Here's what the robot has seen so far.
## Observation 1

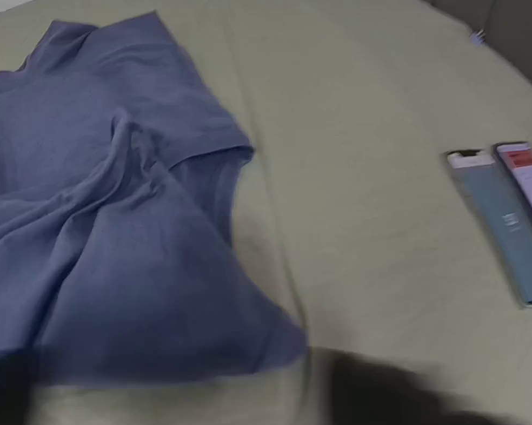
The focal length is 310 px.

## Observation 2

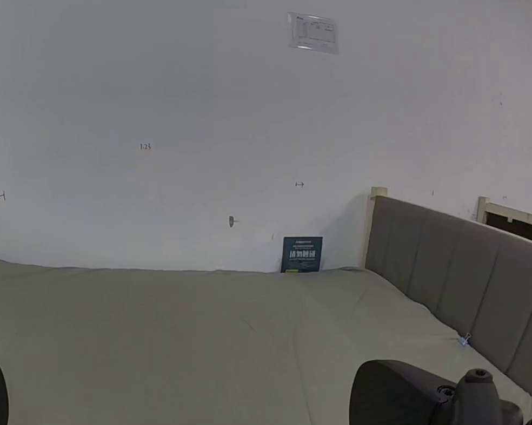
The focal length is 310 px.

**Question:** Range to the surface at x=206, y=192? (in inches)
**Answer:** Looks like 46.2 inches.

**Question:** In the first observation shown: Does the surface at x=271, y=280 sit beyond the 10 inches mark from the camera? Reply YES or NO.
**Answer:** NO

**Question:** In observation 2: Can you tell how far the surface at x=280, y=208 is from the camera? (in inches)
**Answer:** About 49.7 inches from the camera.

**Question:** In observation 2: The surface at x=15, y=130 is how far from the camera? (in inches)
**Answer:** That's 36.1 inches.

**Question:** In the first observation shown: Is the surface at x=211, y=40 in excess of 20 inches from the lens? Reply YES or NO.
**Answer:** NO

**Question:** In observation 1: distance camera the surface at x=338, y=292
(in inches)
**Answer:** I'd say 6.5 inches.

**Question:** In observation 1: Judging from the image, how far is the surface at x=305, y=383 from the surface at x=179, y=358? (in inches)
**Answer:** That's roughly 2.7 inches.

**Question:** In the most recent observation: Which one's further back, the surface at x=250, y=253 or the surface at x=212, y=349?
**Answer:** That would be the surface at x=250, y=253.

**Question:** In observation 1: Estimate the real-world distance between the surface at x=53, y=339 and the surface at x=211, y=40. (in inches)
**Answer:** They're about 13.5 inches apart.

